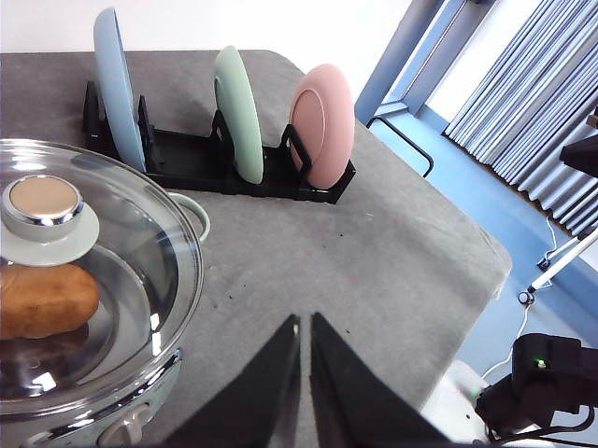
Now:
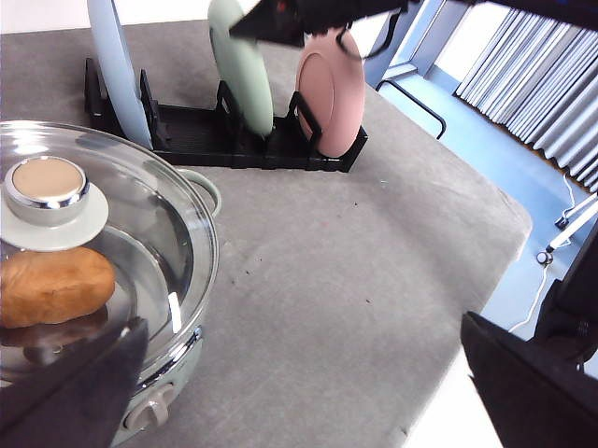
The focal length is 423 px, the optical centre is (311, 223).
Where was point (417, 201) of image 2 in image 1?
[401, 235]
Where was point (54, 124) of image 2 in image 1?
[52, 144]
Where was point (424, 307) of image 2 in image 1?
[403, 340]
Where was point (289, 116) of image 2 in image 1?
[281, 147]
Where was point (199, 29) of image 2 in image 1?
[199, 59]
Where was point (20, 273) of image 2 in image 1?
[5, 287]
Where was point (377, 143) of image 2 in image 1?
[364, 177]
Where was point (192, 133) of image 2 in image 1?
[185, 158]
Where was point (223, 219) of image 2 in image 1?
[210, 243]
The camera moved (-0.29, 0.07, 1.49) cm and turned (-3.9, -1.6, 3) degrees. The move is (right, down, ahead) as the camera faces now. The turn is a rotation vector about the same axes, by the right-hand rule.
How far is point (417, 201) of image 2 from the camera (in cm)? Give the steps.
In image 1: (401, 235)
Lens distortion: small
Without the rotation = (401, 235) rotated by (3.9, 1.6, -3) degrees = (413, 201)
Shift in x = 413 - 417 = -4 px, too small to triangulate
Depth by eye: about 77.7 cm
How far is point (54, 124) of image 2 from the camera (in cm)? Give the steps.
In image 1: (52, 144)
Lens distortion: small
Without the rotation = (52, 144) rotated by (3.9, 1.6, -3) degrees = (60, 129)
Shift in x = 60 - 54 = 6 px, too small to triangulate
Depth by eye: about 36.9 cm
